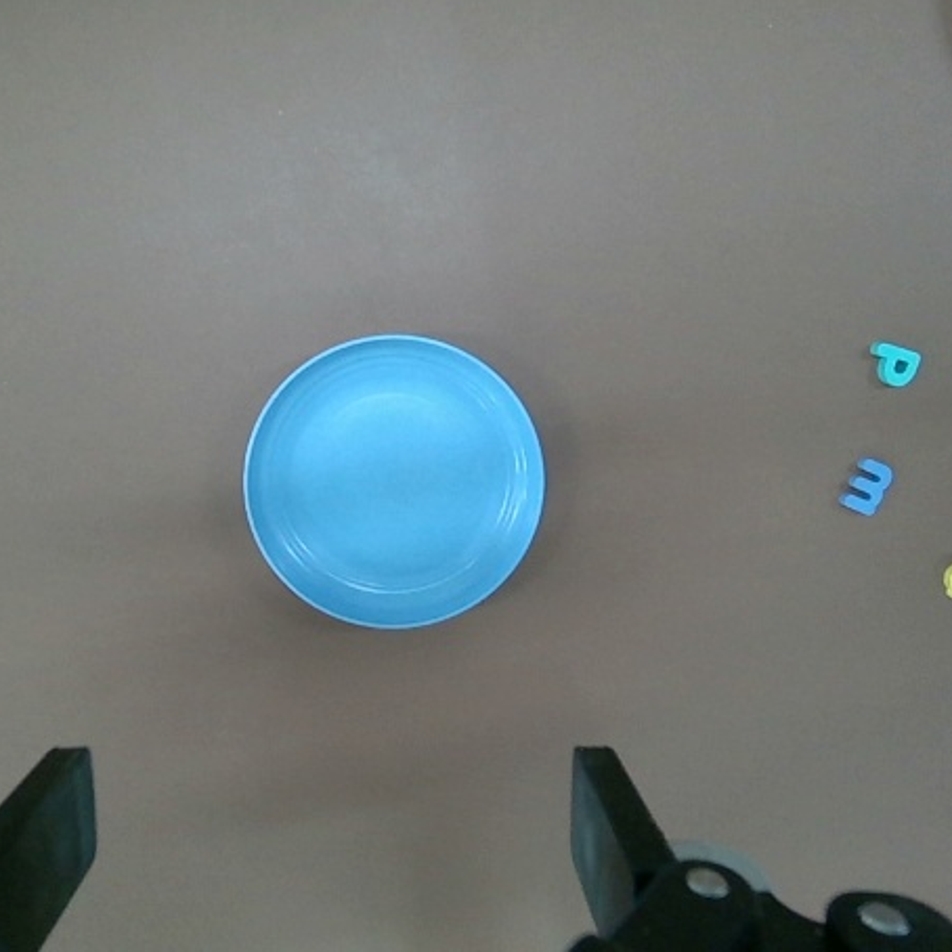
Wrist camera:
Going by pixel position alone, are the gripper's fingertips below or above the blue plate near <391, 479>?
below
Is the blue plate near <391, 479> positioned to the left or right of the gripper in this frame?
right
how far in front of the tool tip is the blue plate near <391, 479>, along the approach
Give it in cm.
around 39.2 cm
